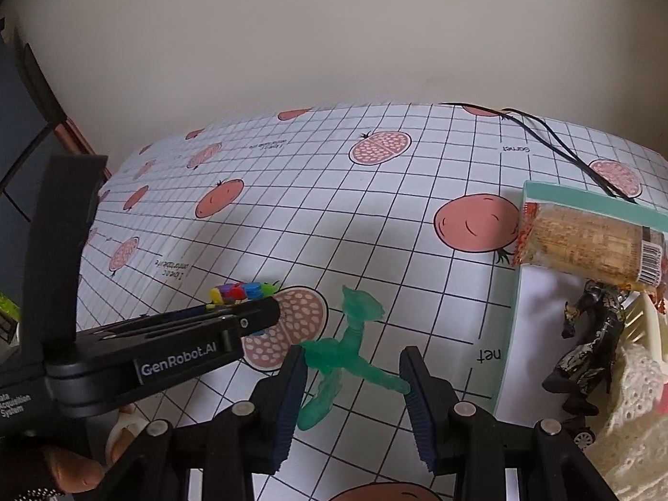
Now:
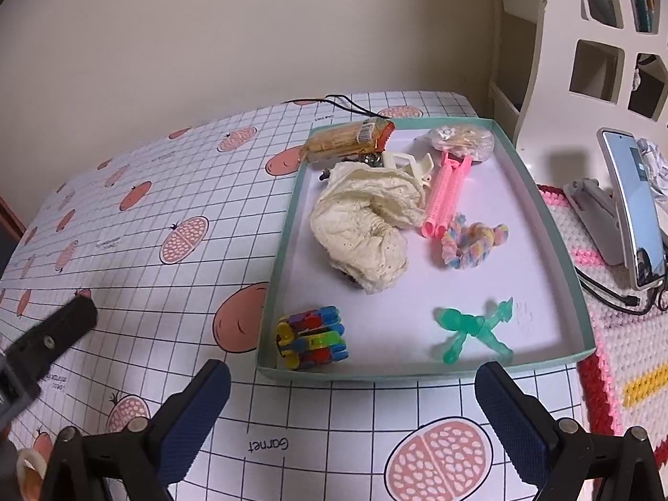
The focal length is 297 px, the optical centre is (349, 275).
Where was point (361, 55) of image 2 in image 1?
[554, 65]
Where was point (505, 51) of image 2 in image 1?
out of view
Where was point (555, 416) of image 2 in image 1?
out of view
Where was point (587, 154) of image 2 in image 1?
out of view
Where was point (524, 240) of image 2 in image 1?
out of view
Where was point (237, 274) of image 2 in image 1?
[373, 454]
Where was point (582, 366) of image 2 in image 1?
out of view
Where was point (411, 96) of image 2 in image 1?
[619, 146]
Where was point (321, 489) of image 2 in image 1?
out of view
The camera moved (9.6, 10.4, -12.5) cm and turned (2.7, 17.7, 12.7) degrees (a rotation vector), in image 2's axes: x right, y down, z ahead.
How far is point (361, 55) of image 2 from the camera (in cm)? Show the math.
In image 1: (554, 65)
Lens distortion: too large to triangulate
Depth by eye: about 44.6 cm
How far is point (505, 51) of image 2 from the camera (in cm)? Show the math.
In image 1: out of view, so can't triangulate
Depth by eye: about 37.3 cm
